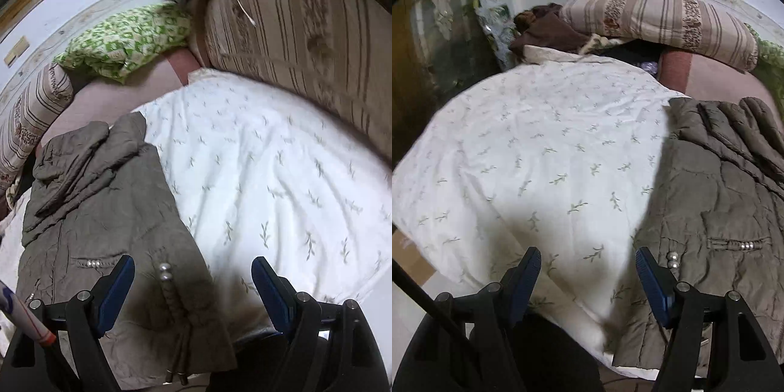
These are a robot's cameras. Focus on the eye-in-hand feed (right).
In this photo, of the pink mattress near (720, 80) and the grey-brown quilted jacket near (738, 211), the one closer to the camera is the grey-brown quilted jacket.
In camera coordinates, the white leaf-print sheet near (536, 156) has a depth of 271 millimeters.
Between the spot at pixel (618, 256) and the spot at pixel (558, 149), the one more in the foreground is the spot at pixel (618, 256).
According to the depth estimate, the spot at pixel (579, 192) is 235 millimeters from the camera.
